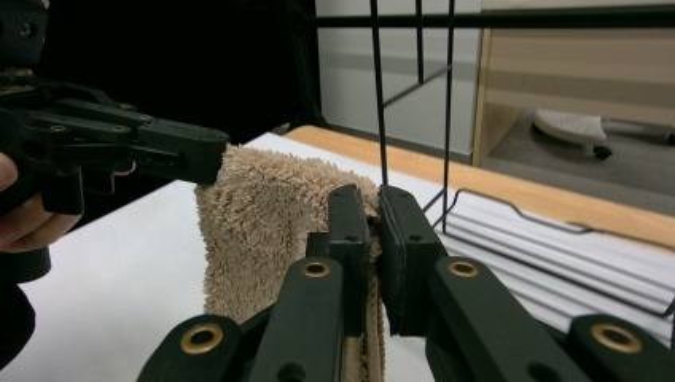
Measured from the camera, the spot at <521, 77> is 51.3 inches away.
The estimated depth of the spot at <585, 282> from the camera is 12.7 inches.
Looking at the spot at <635, 180> and the spot at <148, 237>, what sits nearer the lens is the spot at <148, 237>.
The vector from the spot at <99, 96> to the spot at <27, 166> has a length of 2.3 inches.
Seen from the camera, the spot at <99, 96> lies at a depth of 7.7 inches.
From the viewpoint of this photo, the spot at <113, 118> is 6.9 inches away.
From the look of it, the spot at <27, 166> is 6.1 inches from the camera.
